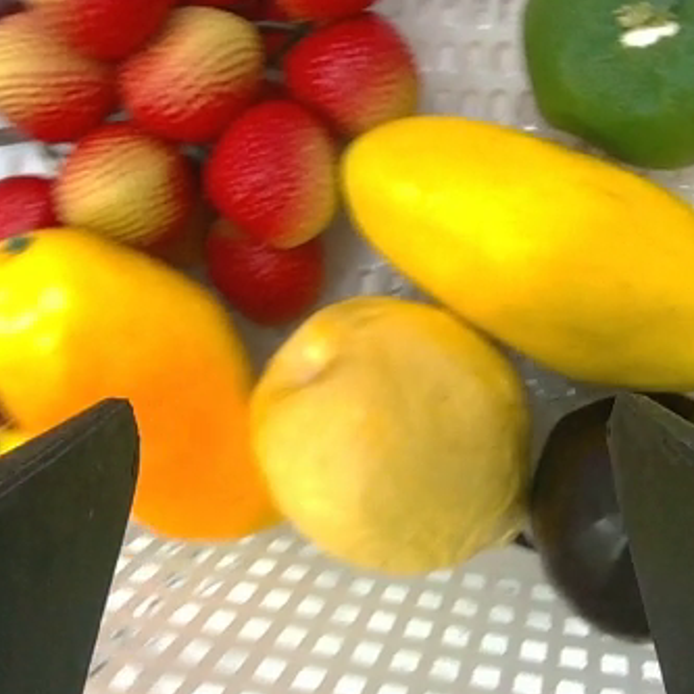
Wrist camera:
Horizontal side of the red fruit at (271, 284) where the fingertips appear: right
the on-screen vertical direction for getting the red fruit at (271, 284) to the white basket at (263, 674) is down
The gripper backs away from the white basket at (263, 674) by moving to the right.
